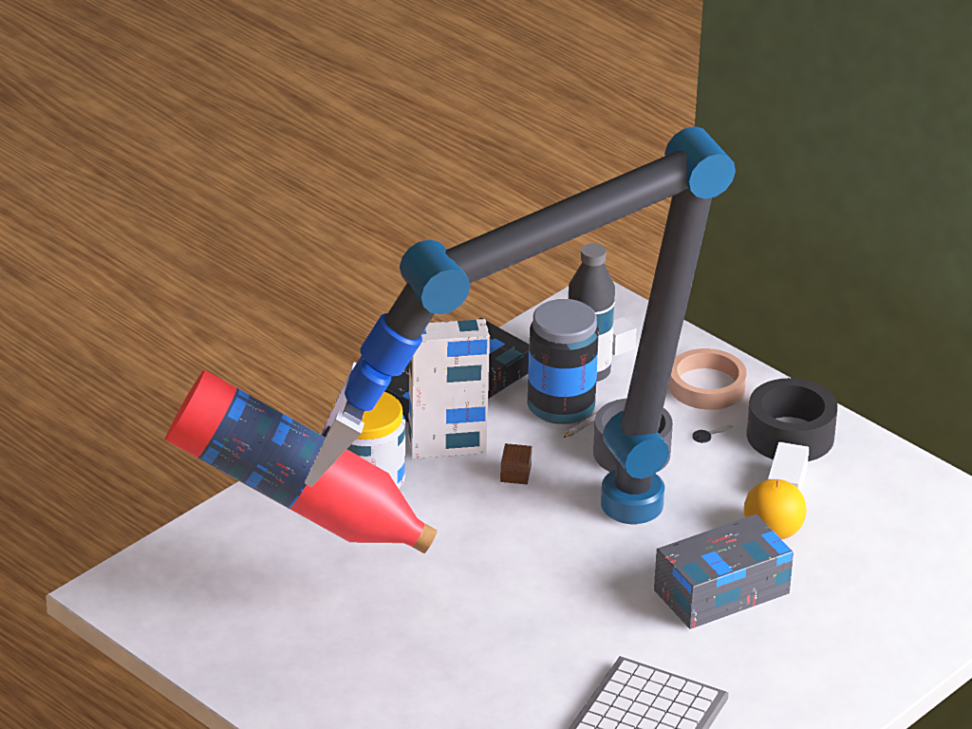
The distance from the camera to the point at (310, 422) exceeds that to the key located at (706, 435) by 124 cm.
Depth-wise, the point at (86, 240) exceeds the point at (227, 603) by 191 cm.
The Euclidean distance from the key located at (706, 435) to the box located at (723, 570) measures 33 cm.
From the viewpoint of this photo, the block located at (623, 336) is 408 cm away.
